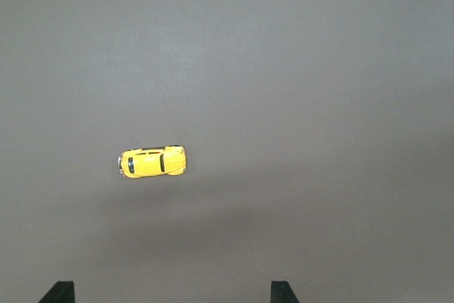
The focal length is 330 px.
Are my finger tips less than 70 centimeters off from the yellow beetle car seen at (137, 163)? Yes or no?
yes
